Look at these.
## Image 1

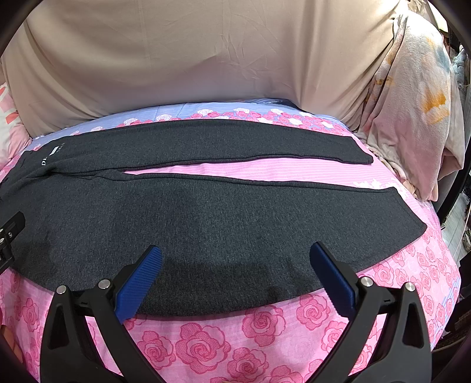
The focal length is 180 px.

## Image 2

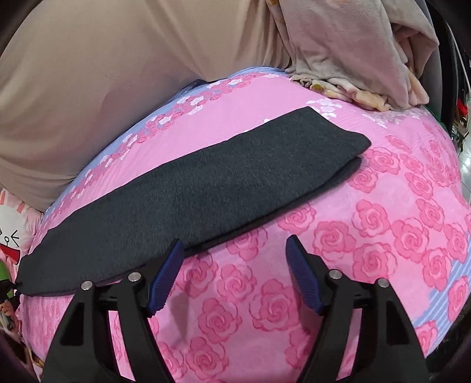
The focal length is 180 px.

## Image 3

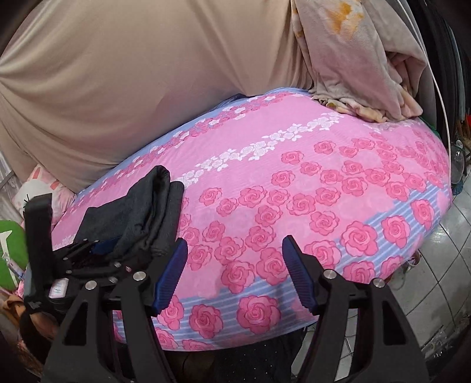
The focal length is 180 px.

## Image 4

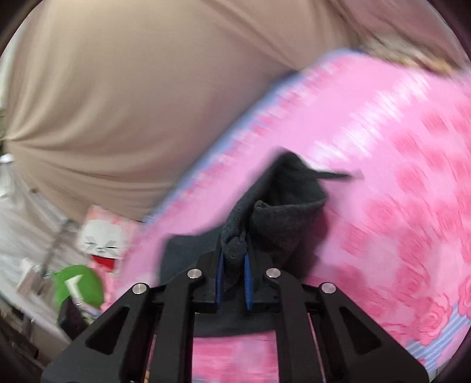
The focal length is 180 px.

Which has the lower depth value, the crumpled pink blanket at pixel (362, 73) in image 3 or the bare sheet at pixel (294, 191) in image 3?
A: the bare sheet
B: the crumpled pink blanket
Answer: A
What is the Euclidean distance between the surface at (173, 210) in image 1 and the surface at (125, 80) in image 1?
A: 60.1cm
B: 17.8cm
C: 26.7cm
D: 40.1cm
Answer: D
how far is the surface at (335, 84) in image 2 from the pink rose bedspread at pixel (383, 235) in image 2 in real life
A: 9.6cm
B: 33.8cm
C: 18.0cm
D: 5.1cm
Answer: B
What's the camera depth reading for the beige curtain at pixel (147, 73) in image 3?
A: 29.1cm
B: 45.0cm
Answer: B
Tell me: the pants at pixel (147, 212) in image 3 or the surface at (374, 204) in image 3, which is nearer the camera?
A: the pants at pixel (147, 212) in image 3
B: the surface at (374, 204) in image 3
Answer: B
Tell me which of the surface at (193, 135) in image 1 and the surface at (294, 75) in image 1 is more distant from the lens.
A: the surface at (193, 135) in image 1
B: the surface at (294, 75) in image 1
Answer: B
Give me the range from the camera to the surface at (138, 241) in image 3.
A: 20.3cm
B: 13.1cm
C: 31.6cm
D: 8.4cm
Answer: A
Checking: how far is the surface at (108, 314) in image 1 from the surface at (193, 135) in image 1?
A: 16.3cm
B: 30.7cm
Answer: B
